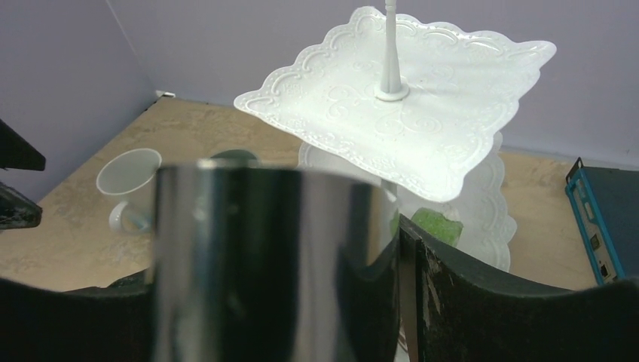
The distance between the lens and the point at (x=35, y=15) is fifty-four centimetres.
The distance between the lens and the green pastry at (x=439, y=225) is twenty-three centimetres.
The distance between the lens and the point at (x=98, y=99) is sixty-six centimetres.
The distance between the lens and the point at (x=120, y=144) is sixty-three centimetres.
The distance between the lens and the point at (x=486, y=323) is six centimetres.
The distance between the lens and the point at (x=59, y=226) is fifty centimetres.
As the crow flies, the point at (x=486, y=323) to the green pastry at (x=439, y=225) is seventeen centimetres.
Looking at the point at (x=443, y=91) and the point at (x=380, y=243), the one further back is the point at (x=443, y=91).
